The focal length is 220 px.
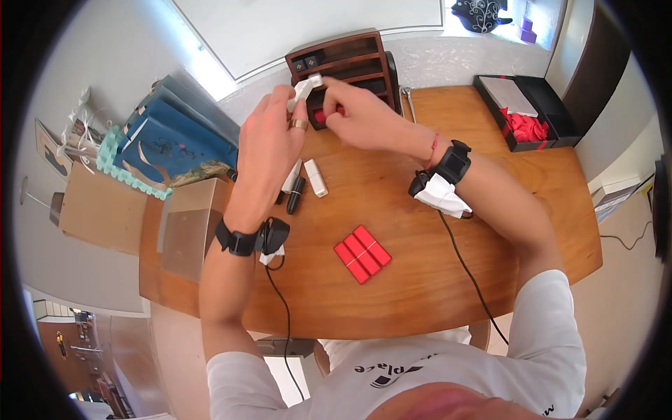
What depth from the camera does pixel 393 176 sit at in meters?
0.377

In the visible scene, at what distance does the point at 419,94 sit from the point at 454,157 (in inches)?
10.99

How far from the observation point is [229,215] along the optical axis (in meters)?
0.244

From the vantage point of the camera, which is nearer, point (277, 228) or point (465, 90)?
point (277, 228)

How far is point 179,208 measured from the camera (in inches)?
18.48

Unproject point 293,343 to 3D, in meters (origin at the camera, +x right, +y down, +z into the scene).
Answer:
(-0.207, 0.551, 0.738)

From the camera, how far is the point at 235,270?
255 mm

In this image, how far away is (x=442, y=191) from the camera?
0.816 ft

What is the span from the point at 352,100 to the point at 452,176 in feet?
0.514

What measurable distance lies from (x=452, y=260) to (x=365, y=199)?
0.183 m

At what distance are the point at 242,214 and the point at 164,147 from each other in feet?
1.000

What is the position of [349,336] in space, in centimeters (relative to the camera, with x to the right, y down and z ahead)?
(1.1, 21.3, 31.4)

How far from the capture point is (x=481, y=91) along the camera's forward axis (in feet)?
1.254

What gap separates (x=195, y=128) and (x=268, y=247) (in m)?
0.327

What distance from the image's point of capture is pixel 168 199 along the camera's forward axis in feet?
1.700

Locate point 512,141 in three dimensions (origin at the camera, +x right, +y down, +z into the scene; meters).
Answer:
(0.330, -0.133, 0.306)

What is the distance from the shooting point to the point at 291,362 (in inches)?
19.91

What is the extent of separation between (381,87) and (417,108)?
112 mm

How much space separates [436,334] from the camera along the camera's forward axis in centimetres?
36.1
